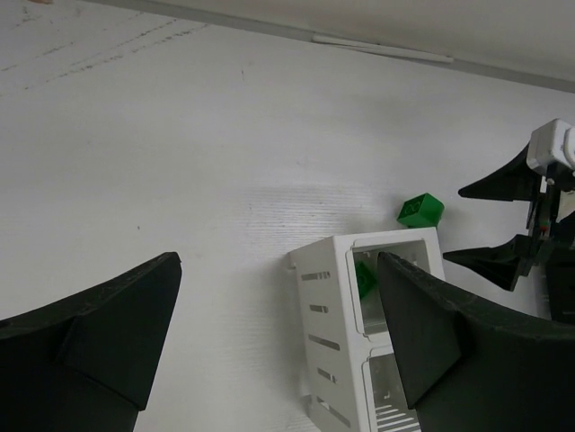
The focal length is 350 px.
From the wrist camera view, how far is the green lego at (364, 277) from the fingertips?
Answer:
10.6 in
